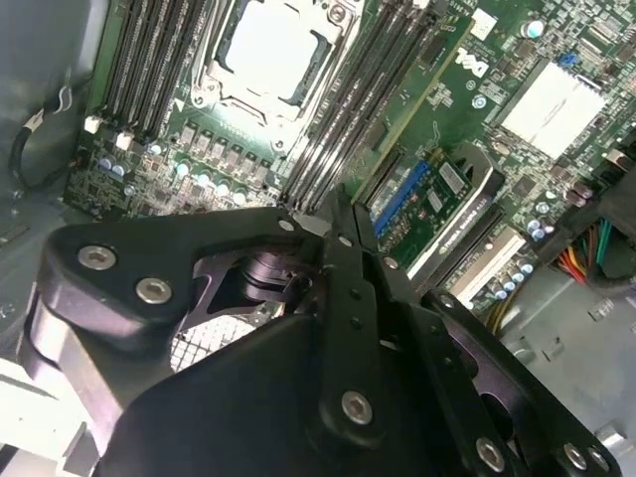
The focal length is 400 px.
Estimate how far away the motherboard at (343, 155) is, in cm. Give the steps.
Actual size ≈ 35.2 cm
Edge pixels: (76, 155), (620, 155)
Apparent size = 620 - 76 = 544 px
Depth = focal length · actual size / apparent size = 400 · 35.2 / 544 = 25.9 cm
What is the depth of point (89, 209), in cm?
28.2
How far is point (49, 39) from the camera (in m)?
0.194
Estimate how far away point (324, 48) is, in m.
0.220
